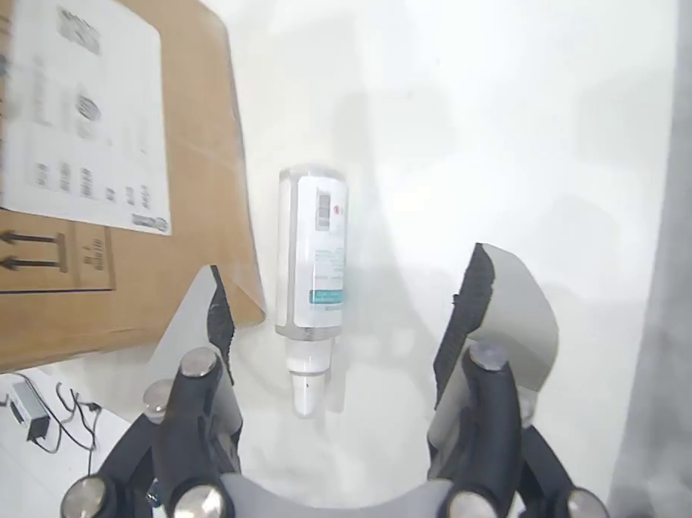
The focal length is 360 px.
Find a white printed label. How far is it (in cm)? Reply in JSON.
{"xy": [322, 199], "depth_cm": 21.0}
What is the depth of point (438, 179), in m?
0.199
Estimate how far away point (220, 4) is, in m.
0.277
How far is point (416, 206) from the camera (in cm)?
20.5
